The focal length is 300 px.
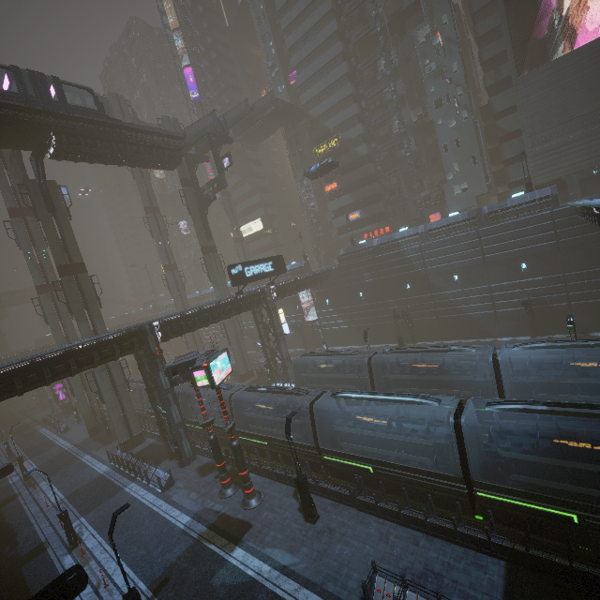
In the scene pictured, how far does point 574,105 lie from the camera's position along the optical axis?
32.6 m

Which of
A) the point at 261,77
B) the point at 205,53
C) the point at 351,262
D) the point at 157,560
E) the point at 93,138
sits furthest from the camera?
the point at 261,77

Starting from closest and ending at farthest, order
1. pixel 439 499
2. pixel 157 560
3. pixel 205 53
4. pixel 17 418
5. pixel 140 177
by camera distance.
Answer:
1. pixel 439 499
2. pixel 157 560
3. pixel 140 177
4. pixel 17 418
5. pixel 205 53

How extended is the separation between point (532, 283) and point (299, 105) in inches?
1859

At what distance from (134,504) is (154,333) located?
12.2 meters

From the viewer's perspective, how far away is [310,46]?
4691cm

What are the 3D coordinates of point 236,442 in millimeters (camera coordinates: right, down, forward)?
(-3790, 8563, 17969)

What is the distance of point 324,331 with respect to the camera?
46.7 metres

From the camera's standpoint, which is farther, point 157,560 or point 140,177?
point 140,177

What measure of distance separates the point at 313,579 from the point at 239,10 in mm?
86356

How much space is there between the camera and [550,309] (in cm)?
2925

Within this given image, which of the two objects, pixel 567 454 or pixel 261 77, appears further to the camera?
pixel 261 77

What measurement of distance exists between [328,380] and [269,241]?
42117 mm

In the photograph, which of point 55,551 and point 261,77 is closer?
point 55,551

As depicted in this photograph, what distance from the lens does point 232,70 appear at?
6244 centimetres

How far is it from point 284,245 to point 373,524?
2292 inches

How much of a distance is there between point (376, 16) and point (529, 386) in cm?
5038

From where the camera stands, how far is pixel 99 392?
29.0 metres

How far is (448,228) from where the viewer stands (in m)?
33.5

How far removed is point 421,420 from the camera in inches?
844

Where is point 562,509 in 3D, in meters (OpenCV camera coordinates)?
(9.83, 7.83, 11.21)

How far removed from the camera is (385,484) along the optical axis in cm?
1611

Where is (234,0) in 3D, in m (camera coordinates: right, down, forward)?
(-13.02, -59.84, 59.94)
